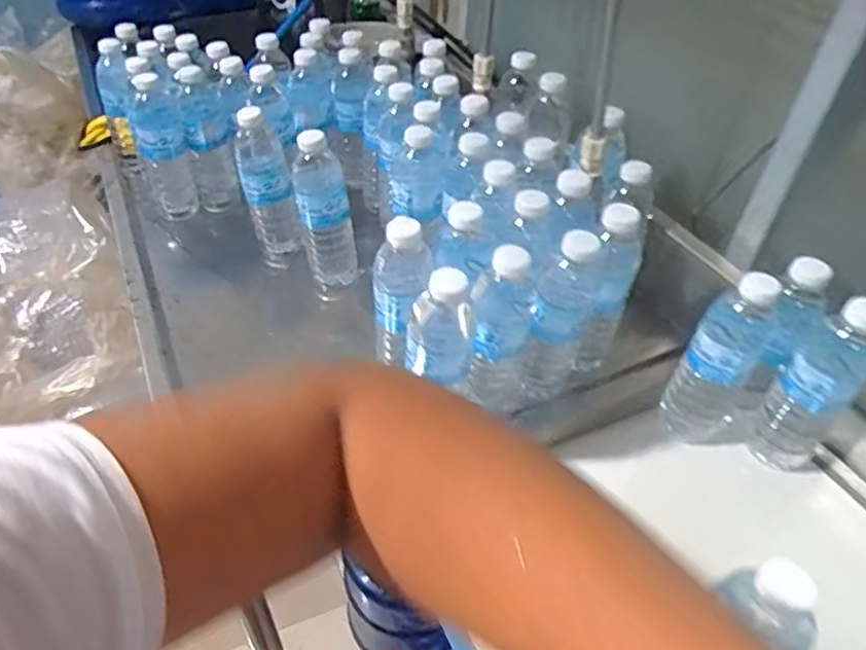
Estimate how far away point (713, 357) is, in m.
0.601
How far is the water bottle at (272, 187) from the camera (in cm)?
82.3
